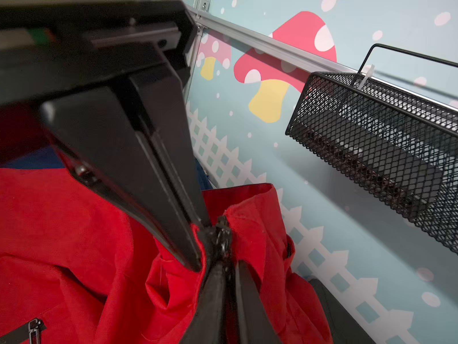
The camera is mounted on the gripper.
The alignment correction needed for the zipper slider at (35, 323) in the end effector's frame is 9.4 inches left and 7.0 inches down.
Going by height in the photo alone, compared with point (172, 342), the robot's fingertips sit higher.
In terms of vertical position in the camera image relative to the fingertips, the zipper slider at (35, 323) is further down.
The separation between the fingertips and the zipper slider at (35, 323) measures 12.0 inches.
